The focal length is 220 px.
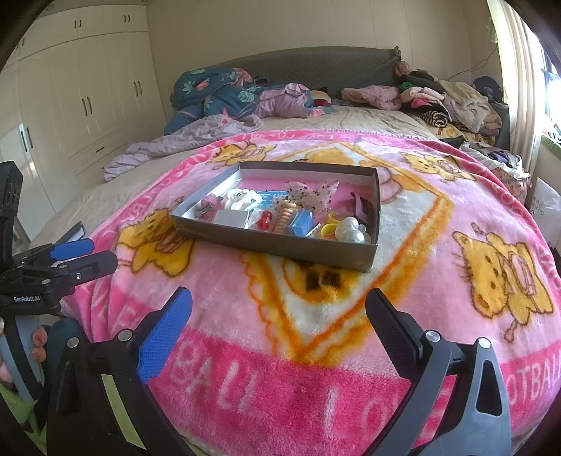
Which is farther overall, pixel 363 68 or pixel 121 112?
pixel 121 112

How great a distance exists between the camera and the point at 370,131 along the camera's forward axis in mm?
797

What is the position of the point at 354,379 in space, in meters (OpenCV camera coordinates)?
(0.067, 0.130, 0.147)

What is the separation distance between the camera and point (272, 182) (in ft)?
1.453

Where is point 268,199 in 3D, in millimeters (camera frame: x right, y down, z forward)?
(-19, -56, 383)

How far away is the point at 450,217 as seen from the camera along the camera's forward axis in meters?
0.279

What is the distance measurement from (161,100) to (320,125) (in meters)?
2.598

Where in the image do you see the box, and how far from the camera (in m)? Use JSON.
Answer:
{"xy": [316, 251], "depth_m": 0.240}

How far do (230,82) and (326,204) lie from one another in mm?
1388

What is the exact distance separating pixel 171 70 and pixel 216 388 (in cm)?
318.0

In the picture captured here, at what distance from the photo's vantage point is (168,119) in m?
2.458

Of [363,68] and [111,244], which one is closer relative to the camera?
[111,244]

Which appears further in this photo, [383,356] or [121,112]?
[121,112]

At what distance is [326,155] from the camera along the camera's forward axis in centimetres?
54.2

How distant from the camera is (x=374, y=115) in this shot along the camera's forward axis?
1.110m

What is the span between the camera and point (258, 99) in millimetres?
1223

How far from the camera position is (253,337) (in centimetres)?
19.7

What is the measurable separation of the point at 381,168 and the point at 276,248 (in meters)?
0.351
